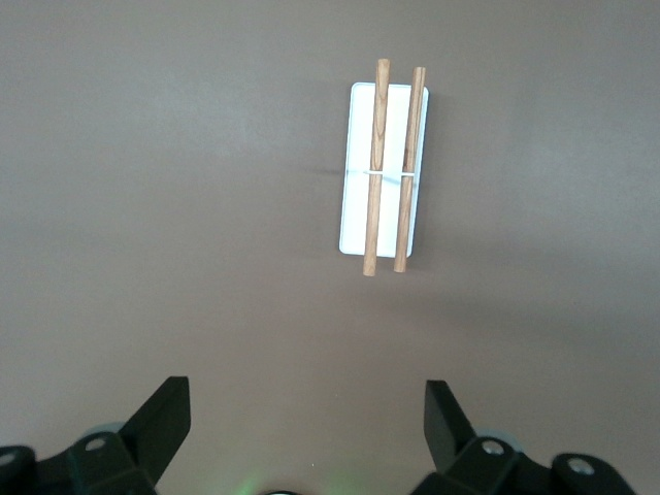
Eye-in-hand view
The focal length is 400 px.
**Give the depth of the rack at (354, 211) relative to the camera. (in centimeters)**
57.8 centimeters.

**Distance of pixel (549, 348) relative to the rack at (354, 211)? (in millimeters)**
366 millimeters.

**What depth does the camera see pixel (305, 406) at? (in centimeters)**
64.8 centimeters.

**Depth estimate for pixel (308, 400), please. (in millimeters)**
646 millimeters.

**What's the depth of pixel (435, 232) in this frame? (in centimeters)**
58.6 centimeters.

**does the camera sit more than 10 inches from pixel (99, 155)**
Yes.

